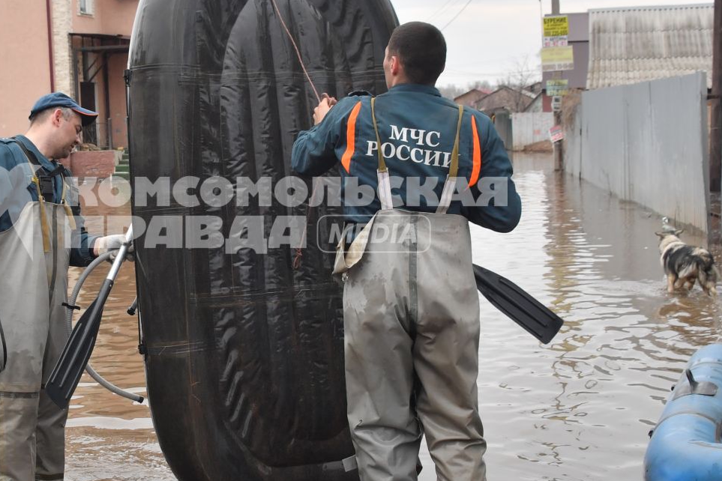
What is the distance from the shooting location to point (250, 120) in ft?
14.3

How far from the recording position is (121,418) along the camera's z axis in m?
6.43

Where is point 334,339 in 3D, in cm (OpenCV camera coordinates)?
(-12, 44, 458)

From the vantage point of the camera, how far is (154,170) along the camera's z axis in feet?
13.3

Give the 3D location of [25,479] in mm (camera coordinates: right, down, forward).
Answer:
(-1499, 1073, 4456)

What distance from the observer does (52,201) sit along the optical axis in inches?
182

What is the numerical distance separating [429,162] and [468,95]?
63230 mm

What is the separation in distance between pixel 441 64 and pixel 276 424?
1.67 metres

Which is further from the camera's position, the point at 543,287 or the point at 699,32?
the point at 699,32

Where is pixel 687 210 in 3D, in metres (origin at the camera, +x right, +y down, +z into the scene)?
(4.76, -0.46, 15.92)

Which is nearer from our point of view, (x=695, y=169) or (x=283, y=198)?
(x=283, y=198)

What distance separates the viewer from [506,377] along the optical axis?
7332 mm

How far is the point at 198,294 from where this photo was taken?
420cm

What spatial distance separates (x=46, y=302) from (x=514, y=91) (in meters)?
61.0

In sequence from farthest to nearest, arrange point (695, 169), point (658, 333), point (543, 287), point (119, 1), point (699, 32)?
1. point (699, 32)
2. point (119, 1)
3. point (695, 169)
4. point (543, 287)
5. point (658, 333)

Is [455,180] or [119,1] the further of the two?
[119,1]

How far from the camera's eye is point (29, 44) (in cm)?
2805

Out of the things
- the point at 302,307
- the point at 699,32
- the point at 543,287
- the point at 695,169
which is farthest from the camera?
the point at 699,32

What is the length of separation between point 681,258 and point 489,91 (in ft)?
204

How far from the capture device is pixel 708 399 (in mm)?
5018

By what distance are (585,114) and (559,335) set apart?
19.3m

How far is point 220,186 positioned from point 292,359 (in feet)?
2.69

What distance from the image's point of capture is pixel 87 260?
4.80 m
